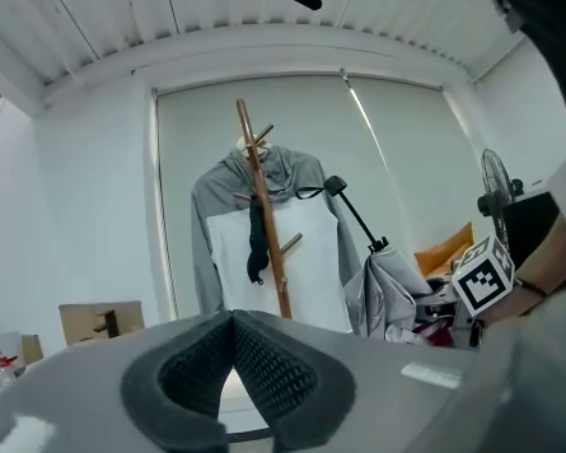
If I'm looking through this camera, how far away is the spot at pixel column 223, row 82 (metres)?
about 1.310 m

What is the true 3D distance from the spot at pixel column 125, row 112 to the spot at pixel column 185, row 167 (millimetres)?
about 610 mm

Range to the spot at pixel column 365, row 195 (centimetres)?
about 143.4 cm

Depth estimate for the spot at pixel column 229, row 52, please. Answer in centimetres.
about 116.5 cm

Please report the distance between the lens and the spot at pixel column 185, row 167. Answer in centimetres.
about 113.2 cm

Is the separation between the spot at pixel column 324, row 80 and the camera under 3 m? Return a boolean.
true

